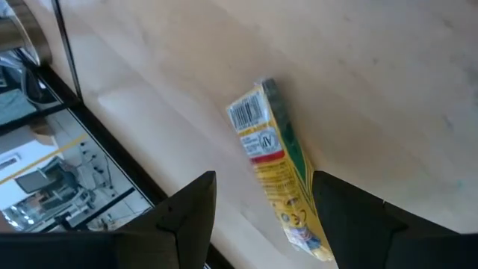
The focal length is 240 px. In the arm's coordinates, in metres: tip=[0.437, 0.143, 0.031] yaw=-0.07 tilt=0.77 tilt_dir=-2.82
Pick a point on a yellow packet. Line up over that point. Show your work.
Yellow packet: pixel (258, 112)
Spot straight below the gripper: (284, 160)
Offset right in the picture ≈ -0.017 m
Offset up in the picture ≈ 0.021 m
Picture right, in the arm's axes = (cos(yaw), sin(yaw)) = (cos(-0.07), sin(-0.07)) = (0.998, -0.070)
Picture up, in the arm's axes = (-sin(yaw), cos(yaw)) = (0.070, 0.998)
Move = offset right * picture right + offset up * picture up = -0.017 * (0.998, -0.070) + 0.021 * (0.070, 0.998) = (-0.015, 0.022) m
Target = tip + move = (0.437, 0.143) + (-0.015, 0.022) = (0.422, 0.165) m
Length of the move = sqrt((-0.015)^2 + 0.022^2) = 0.027 m
Lined up to begin with (within 0.02 m)? 0.027 >= 0.02, so no
